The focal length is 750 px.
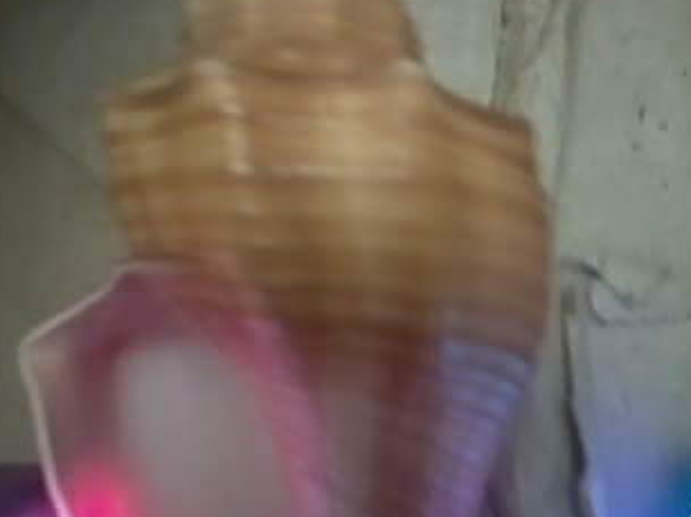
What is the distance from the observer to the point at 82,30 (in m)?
0.074

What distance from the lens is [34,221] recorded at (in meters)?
0.073

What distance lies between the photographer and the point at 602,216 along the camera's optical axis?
7.0 cm

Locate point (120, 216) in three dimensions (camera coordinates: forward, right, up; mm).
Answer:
(72, -22, 4)

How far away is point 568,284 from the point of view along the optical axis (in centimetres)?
7.0

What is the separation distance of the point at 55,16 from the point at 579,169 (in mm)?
54

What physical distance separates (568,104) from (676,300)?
0.022 metres

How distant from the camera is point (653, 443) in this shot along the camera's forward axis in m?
0.068

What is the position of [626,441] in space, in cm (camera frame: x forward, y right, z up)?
(6.8, 2.6, -1.7)

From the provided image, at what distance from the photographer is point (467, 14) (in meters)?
0.072

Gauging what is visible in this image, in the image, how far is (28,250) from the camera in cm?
7.2

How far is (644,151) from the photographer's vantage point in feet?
0.231

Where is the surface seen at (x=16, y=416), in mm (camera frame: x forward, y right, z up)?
(71, -31, -15)

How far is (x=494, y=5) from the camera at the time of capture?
0.237 feet

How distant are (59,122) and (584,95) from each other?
5.2cm
